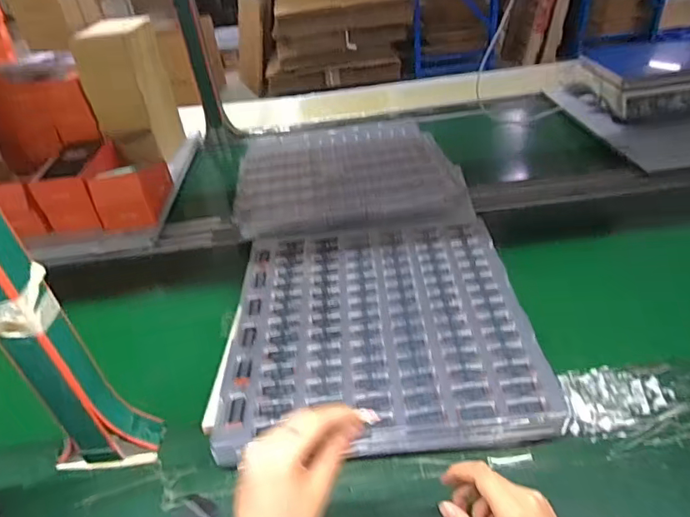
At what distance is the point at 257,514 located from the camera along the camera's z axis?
0.36 metres

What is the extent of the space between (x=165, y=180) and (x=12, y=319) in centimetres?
69.7

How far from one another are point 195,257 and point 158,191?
0.28 meters

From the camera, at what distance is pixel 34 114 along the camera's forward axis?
1.18m

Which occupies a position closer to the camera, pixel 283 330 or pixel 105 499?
pixel 105 499

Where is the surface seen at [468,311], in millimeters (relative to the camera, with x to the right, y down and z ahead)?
(169, 73, 665)

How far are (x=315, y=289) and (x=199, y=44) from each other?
83.4 centimetres

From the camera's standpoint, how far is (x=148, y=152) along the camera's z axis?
3.793 ft

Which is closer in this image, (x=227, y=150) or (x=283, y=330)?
(x=283, y=330)

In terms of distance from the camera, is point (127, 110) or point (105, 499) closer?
point (105, 499)

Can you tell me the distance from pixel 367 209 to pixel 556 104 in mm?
790

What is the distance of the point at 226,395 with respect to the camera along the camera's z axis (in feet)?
1.94

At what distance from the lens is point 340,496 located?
526mm

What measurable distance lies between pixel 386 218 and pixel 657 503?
546mm

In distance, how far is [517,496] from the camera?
41.9 cm

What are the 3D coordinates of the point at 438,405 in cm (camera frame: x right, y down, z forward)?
(10.6, 16.5, 54.9)

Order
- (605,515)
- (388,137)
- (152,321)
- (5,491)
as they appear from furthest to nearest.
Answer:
(152,321) → (388,137) → (5,491) → (605,515)

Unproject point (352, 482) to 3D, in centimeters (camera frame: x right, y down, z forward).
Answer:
(0.9, 24.6, 53.5)

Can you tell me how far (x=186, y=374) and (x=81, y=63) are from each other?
77.3 centimetres

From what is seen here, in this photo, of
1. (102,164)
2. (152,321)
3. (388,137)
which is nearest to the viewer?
(102,164)

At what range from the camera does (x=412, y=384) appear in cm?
57.6

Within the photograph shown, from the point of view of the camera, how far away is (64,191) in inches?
38.67

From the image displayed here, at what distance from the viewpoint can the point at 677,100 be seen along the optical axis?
109.7 centimetres
